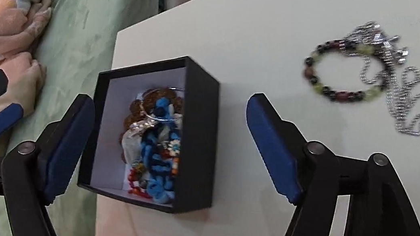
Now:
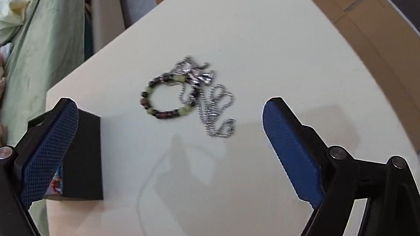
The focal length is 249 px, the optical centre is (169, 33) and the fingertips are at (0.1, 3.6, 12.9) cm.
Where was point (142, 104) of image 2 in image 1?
[305, 76]
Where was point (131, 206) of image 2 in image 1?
[260, 219]
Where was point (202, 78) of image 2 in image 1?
[395, 55]
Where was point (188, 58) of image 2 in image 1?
[374, 25]
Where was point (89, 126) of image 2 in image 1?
[209, 95]
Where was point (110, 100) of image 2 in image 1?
[237, 60]
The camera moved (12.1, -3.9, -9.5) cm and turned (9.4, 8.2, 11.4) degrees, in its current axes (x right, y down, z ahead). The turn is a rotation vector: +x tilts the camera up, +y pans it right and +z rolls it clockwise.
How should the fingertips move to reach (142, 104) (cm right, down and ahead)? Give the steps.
Match in image 1: (305, 76)
Lens distortion: too large to triangulate
Depth ≈ 27.8 cm
Right of the camera ≈ -3.1 cm
Down from the camera ≈ 8.2 cm
Offset = (right, down, depth) - fingertips = (-3.1, 8.2, 27.8) - (0.1, 3.6, 12.9) = (-3.2, 4.6, 14.9) cm
Would closing now pinch that exact spot? no
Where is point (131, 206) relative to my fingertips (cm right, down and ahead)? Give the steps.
Match in image 1: (260, 219)
Lens distortion: too large to triangulate
Depth ≈ 21.8 cm
Right of the camera ≈ -4.1 cm
Down from the camera ≈ 18.6 cm
Offset = (right, down, depth) - fingertips = (-4.1, 18.6, 21.8) - (0.1, 3.6, 12.9) = (-4.2, 15.0, 8.9) cm
Would closing now pinch that exact spot? no
